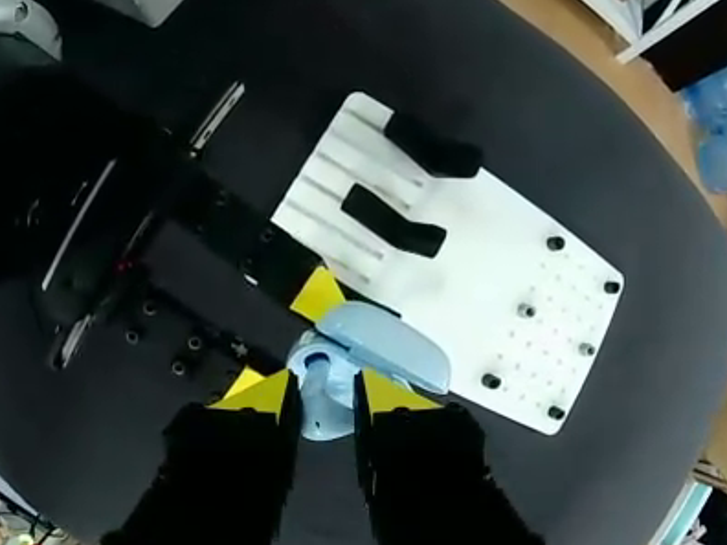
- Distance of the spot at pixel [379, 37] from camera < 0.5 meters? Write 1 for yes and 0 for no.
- 1
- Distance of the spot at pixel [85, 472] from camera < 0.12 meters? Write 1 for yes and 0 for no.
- 0
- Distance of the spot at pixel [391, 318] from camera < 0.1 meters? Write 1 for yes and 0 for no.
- 0
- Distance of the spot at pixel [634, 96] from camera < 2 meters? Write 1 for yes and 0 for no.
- 1
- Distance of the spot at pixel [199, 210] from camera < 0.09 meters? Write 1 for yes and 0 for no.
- 0
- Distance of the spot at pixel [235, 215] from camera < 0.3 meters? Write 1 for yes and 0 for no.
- 1
